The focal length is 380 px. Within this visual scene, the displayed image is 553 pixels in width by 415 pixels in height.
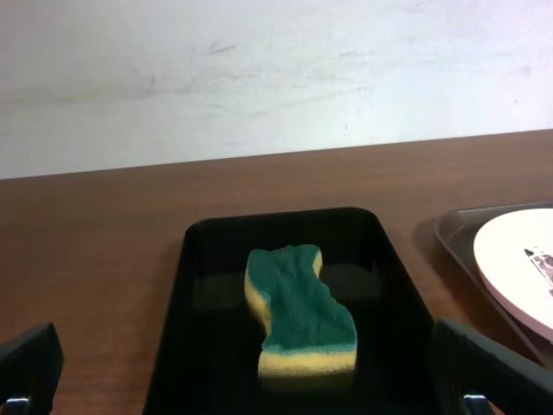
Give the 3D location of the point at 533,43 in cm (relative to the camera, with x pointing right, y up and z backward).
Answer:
(37.0, 23.7, -56.5)

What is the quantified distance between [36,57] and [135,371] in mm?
481

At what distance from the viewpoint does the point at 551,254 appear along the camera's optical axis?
1.184ft

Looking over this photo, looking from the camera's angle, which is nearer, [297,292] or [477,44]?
[297,292]

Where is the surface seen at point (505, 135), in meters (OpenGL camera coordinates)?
(0.360, 0.114, -0.616)

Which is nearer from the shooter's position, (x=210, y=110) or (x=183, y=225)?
(x=183, y=225)

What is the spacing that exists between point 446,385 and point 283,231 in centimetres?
29.4

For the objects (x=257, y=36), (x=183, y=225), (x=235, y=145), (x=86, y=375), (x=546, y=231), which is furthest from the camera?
(x=235, y=145)

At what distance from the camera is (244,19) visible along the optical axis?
517 millimetres

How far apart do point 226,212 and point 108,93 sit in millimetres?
273

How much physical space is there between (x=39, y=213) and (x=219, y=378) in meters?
0.392

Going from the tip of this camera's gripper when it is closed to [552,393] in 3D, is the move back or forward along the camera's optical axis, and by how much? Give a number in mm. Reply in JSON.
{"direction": "back", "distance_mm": 32}

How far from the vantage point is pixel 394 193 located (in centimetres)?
48.6

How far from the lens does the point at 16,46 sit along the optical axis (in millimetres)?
504

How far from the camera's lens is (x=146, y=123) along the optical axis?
0.579 m

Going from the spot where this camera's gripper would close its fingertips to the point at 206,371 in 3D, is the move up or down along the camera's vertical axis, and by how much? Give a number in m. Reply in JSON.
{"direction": "down", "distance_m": 0.089}

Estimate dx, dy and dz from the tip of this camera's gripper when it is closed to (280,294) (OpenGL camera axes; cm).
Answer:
(1.1, -3.5, -20.4)

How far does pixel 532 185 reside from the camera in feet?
1.565

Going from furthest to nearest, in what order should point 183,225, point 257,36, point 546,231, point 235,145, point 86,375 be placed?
point 235,145 > point 257,36 > point 183,225 > point 546,231 > point 86,375

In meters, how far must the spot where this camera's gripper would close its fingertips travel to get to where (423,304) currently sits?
0.220

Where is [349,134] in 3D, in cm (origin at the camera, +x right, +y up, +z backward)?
(11.6, 11.8, -61.4)

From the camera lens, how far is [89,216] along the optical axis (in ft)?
1.611

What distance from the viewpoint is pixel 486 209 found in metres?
0.438

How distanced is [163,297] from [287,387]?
150 millimetres

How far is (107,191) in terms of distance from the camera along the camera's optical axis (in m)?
0.548

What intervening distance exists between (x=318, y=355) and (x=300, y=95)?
422 mm

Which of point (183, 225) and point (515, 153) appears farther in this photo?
point (515, 153)
